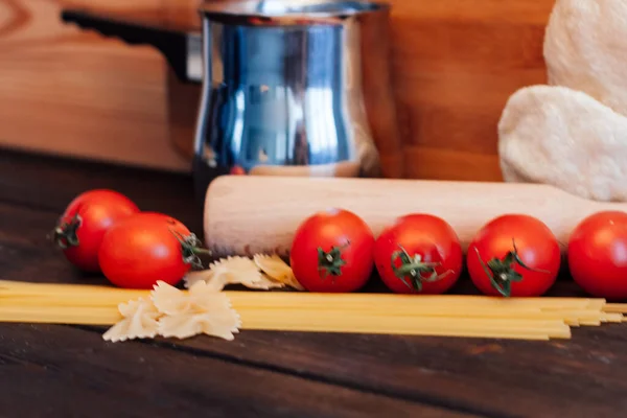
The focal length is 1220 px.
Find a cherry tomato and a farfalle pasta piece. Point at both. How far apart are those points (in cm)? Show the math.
Cherry tomato: at (148, 251), depth ≈ 56.1 cm
Farfalle pasta piece: at (233, 275), depth ≈ 57.5 cm
Offset across the image ≈ 4.0 cm
Depth offset = 57.5 - 56.1 = 1.4 cm
Straight-line distance = √(offset across the image² + depth offset²) = √(4.0² + 1.4²) = 4.2 cm
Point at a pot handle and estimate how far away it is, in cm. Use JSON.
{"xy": [147, 35], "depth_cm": 72.3}
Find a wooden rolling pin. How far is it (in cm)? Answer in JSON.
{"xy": [376, 204], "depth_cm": 59.6}
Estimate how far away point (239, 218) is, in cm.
60.0
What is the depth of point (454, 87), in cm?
72.2
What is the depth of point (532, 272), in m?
0.54
